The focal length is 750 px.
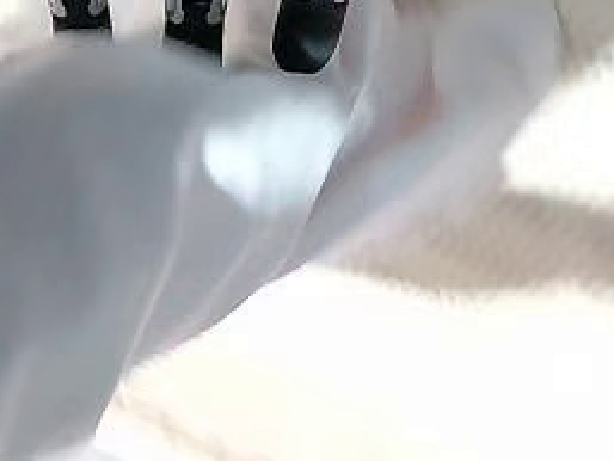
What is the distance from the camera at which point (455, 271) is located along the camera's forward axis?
29.5 cm

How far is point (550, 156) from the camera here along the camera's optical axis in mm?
264

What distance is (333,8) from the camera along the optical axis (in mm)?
155

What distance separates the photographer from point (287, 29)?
0.526 ft

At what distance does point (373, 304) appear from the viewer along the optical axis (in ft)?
1.01

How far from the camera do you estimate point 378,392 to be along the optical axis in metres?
0.33

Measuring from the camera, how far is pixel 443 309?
30.4 cm

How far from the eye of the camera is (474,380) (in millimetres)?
317

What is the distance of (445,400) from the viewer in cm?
32.4

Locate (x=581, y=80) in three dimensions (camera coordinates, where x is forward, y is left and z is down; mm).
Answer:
(251, -75, -43)
